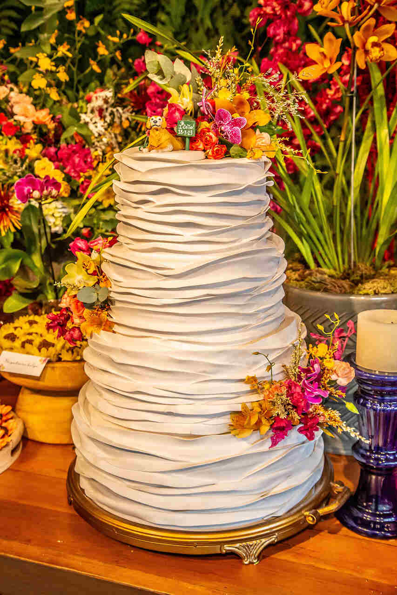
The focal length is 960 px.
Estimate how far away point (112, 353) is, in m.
1.399
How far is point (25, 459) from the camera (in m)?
1.733
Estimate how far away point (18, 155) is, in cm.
201.2
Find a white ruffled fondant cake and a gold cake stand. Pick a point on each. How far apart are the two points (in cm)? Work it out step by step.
White ruffled fondant cake: pixel (188, 352), depth ≈ 134.9 cm
Gold cake stand: pixel (214, 541), depth ≈ 136.5 cm
Difference in the image plane ≈ 27.3 cm
Depth difference = 136.5 - 134.9 = 1.6 cm
Total distance = sqrt(difference in the image plane^2 + depth difference^2) = sqrt(27.3^2 + 1.6^2) = 27.3 cm
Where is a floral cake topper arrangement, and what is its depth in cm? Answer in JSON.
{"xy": [218, 105], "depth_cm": 137.2}
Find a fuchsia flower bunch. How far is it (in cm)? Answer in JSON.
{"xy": [301, 391], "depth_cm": 137.2}
